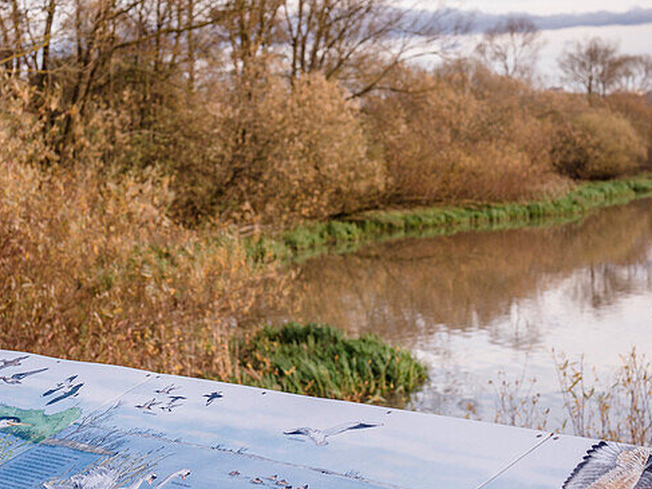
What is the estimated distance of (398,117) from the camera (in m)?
25.0

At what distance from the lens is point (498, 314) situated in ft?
42.6

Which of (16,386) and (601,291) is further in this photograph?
(601,291)

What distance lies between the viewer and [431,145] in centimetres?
2555

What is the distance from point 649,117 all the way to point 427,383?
25975mm

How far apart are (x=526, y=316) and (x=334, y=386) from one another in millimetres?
3982

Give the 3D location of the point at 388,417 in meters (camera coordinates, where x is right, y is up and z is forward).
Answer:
(0.15, -0.41, 2.41)

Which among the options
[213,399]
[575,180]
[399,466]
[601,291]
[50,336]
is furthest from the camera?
[575,180]

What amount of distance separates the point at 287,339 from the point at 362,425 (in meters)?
8.61

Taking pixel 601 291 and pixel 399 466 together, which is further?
pixel 601 291

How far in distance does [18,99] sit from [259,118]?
8.43 meters

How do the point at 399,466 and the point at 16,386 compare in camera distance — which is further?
the point at 16,386

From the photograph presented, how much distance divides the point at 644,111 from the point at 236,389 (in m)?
33.3

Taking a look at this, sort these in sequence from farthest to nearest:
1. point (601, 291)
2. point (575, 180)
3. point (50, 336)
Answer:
point (575, 180), point (601, 291), point (50, 336)

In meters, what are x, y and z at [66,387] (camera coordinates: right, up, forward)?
(-0.72, -0.39, 2.79)

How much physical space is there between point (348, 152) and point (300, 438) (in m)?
18.7

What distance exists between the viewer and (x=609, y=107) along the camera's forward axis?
34.5 m

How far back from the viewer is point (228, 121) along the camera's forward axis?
18.7 metres

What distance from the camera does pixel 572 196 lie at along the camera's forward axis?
88.6ft

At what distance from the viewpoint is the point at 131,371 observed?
292 cm

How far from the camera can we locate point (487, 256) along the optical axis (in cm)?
1845

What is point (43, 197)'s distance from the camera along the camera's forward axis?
8.89m

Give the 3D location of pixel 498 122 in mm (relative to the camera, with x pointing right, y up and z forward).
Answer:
(4642, 3282, 27732)
